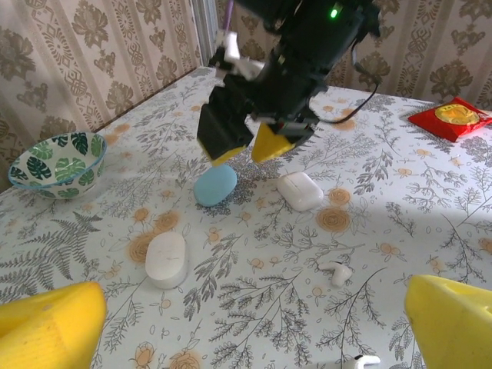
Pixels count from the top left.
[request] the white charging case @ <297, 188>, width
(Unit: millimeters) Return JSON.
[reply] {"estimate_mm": 56}
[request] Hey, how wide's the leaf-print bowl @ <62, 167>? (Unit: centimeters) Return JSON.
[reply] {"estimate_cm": 12.2}
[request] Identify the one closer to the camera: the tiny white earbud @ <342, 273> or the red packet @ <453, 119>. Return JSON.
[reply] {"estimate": "tiny white earbud"}
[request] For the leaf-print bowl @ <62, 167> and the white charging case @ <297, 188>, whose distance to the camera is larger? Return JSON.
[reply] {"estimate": "leaf-print bowl"}
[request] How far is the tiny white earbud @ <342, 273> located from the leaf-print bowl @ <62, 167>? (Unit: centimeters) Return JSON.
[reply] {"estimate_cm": 41.7}
